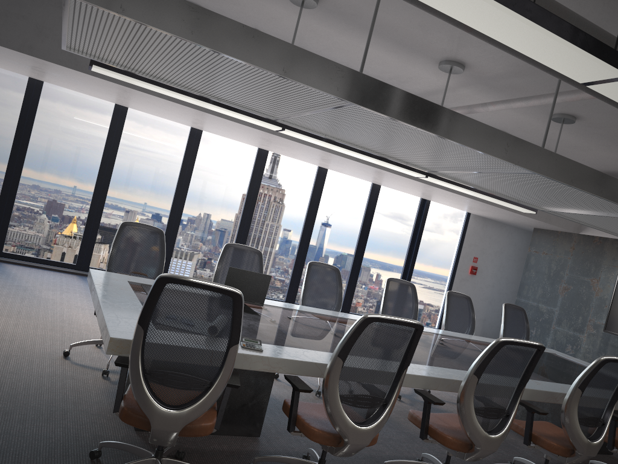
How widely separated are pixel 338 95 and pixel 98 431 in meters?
2.48

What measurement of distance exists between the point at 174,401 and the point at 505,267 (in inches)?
398

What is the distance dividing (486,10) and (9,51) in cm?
546

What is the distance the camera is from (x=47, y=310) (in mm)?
5574

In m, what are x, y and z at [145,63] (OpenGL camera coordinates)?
(-1.12, 1.15, -3.67)

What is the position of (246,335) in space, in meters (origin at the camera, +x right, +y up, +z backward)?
(-0.39, -0.65, -3.35)

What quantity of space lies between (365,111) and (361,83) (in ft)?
0.80

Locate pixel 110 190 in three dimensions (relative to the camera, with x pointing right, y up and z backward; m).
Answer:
(-2.96, 0.62, -7.98)

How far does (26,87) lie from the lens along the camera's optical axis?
24.1 ft

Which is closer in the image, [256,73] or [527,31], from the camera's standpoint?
[527,31]

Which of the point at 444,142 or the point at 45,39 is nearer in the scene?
the point at 444,142

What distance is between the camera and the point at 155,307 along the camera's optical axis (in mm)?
2448

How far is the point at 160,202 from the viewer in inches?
327

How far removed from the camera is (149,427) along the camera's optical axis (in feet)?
8.27

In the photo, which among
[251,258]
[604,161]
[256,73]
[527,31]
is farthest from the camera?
[604,161]

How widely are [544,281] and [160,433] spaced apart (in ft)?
29.7

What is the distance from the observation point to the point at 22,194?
7491mm

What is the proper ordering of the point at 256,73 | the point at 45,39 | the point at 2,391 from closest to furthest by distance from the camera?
1. the point at 256,73
2. the point at 2,391
3. the point at 45,39

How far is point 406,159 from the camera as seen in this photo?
489 centimetres

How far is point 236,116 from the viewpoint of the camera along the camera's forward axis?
568cm

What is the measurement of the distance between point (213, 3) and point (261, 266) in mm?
2566

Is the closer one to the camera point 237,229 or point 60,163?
point 60,163

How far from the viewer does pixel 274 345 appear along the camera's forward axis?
10.7 feet
